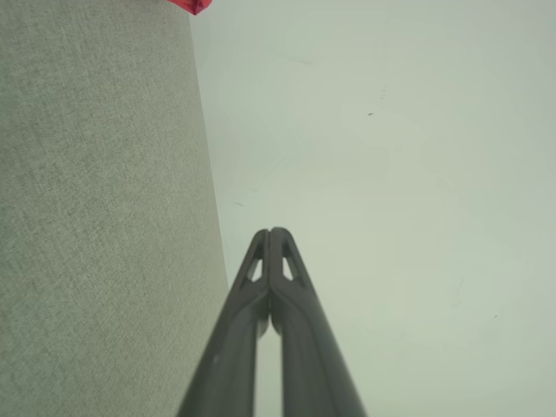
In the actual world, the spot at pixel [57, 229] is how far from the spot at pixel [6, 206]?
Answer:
3.1 centimetres or so.
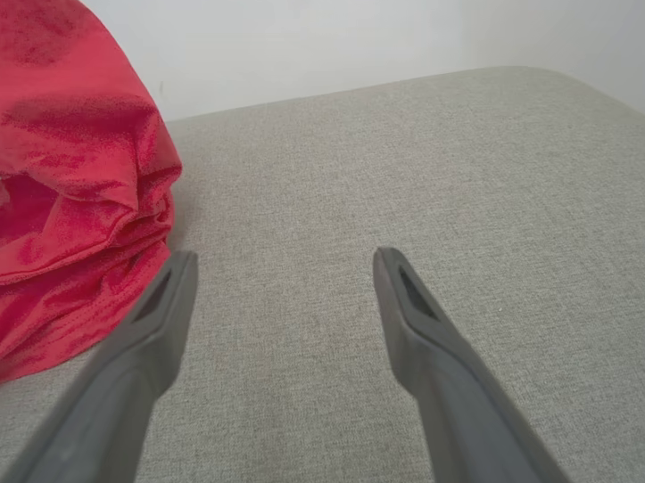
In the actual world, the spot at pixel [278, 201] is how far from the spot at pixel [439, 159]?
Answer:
12.6 centimetres or so.
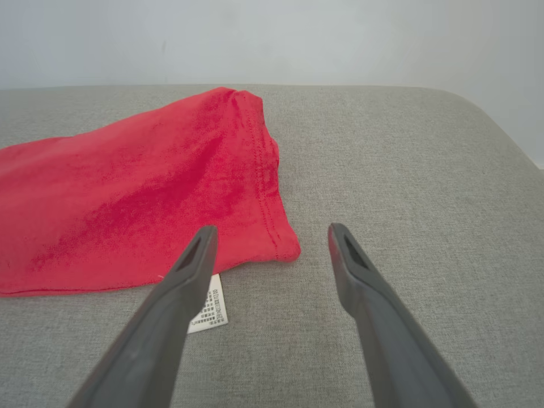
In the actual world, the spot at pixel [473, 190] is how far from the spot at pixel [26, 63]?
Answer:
74.8 centimetres or so.
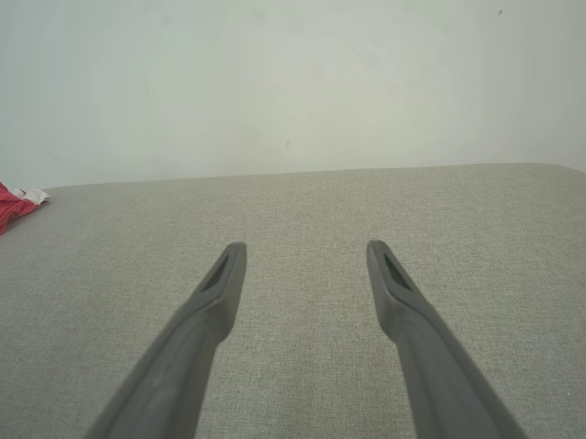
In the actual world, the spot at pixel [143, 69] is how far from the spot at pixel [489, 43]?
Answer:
64.5 centimetres or so.
